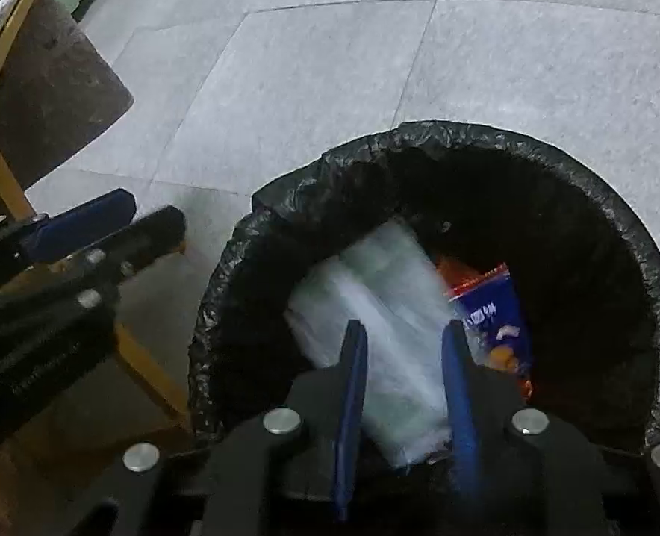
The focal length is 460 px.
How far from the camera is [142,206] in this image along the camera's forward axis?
883 millimetres

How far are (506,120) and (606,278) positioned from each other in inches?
17.30

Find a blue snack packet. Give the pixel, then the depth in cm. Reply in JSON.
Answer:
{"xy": [493, 322], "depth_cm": 38.6}

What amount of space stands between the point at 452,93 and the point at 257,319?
51.9 cm

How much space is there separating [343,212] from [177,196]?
23.53 inches

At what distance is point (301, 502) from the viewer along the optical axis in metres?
0.07

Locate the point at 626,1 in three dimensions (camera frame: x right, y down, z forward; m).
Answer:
(0.533, -0.492, 0.608)

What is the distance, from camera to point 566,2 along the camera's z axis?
65.8 cm

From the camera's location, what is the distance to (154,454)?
73 millimetres

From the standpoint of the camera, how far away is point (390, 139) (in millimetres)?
322

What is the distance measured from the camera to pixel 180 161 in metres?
0.88

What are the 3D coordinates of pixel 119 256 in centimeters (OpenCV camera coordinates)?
(-7.5, -0.3, 15.1)

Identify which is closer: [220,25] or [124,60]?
[220,25]

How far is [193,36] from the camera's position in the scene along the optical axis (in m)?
1.06

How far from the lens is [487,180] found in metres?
0.31

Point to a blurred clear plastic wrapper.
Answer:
[384,318]

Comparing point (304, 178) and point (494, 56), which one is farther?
point (494, 56)

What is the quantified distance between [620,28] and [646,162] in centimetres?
28.8

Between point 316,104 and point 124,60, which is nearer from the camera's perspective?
point 316,104
